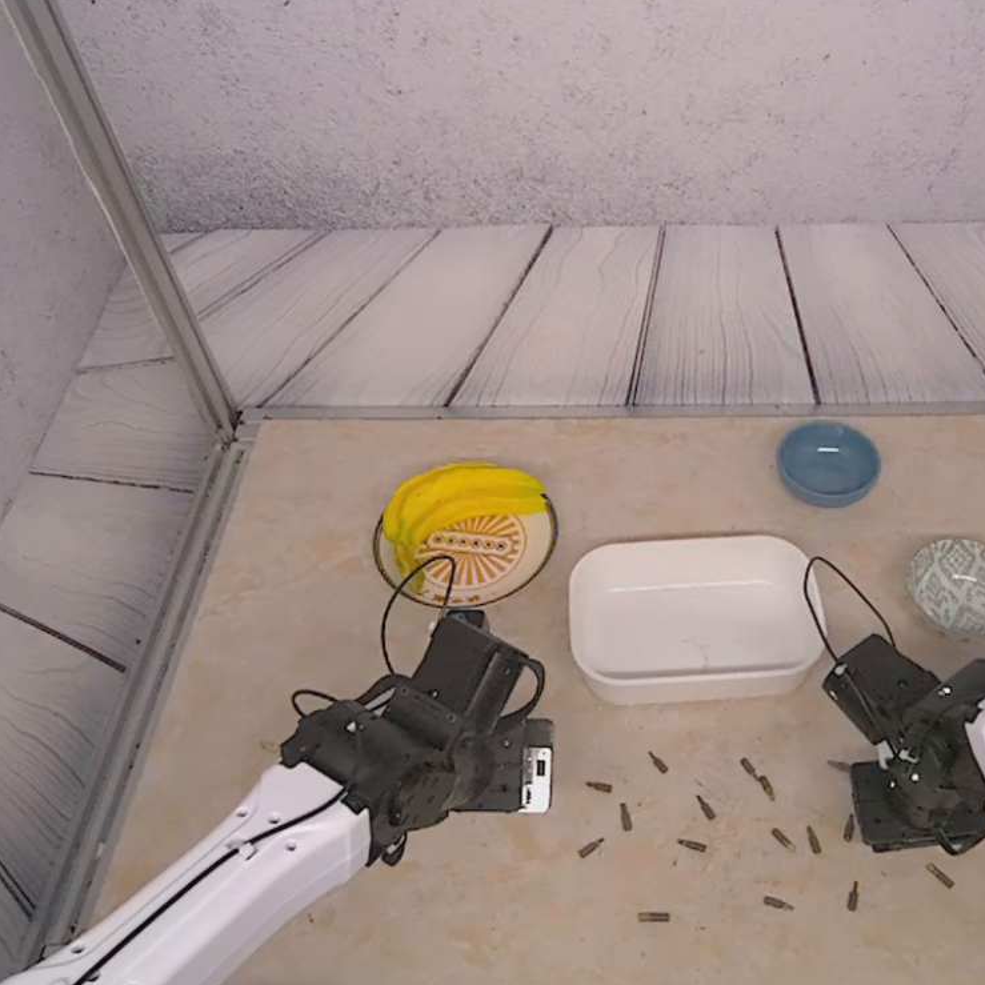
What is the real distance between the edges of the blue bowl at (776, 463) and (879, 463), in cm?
11.7
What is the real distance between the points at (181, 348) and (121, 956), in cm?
85.5
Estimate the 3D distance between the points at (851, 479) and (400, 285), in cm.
55.5
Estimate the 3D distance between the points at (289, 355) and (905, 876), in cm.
88.4
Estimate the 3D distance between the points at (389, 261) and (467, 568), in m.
0.351
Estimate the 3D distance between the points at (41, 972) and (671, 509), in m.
0.784
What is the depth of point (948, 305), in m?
1.161
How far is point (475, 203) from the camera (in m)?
1.055
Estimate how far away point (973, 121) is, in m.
0.991
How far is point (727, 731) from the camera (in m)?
0.963
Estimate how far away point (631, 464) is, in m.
1.192
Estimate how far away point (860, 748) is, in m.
0.954
